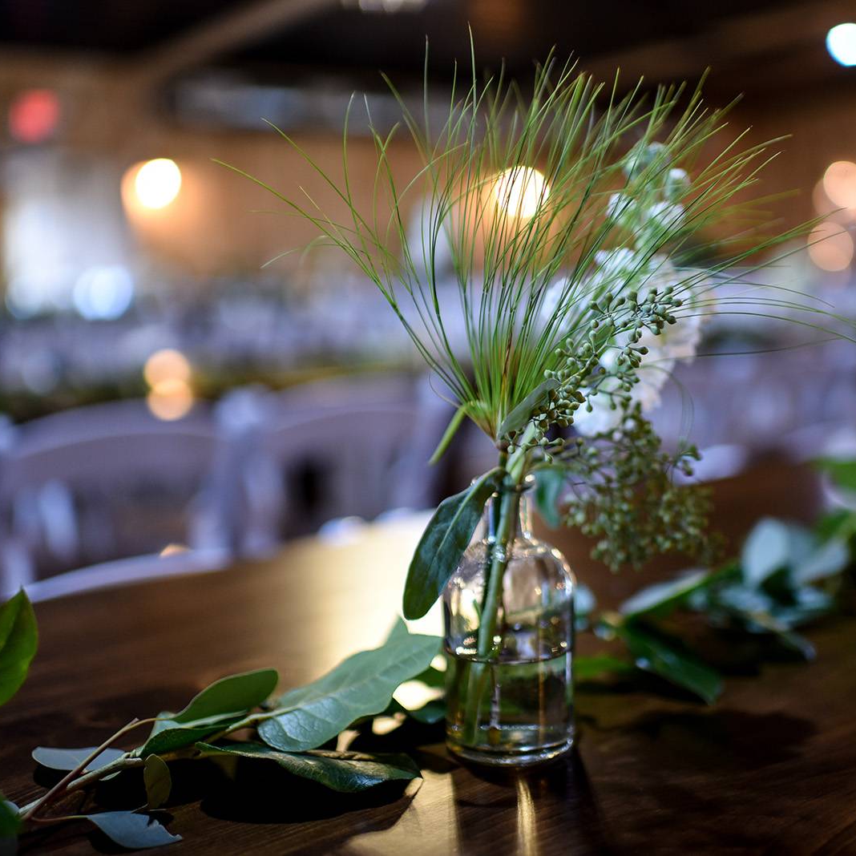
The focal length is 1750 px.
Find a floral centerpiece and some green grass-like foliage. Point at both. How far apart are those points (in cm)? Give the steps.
Floral centerpiece: pixel (551, 348), depth ≈ 81.2 cm
Green grass-like foliage: pixel (545, 239), depth ≈ 80.2 cm
Offset across the image ≈ 5.0 cm
Depth offset = 81.2 - 80.2 = 1.0 cm
Distance = sqrt(offset across the image^2 + depth offset^2) = sqrt(5.0^2 + 1.0^2) = 5.1 cm
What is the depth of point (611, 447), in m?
0.864
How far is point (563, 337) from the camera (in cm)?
80.5
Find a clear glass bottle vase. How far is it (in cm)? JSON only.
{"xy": [509, 642], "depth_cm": 83.3}
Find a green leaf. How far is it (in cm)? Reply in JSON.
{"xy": [325, 764], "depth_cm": 80.2}
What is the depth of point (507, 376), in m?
0.816
